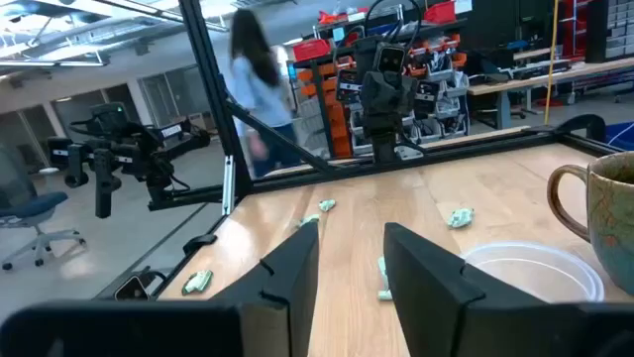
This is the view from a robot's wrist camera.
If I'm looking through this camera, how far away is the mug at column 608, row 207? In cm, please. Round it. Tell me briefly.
Estimated at 26 centimeters.
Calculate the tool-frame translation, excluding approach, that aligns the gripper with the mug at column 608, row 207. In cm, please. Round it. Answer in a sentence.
It's 22 centimeters right and 6 centimeters down in the gripper's frame.
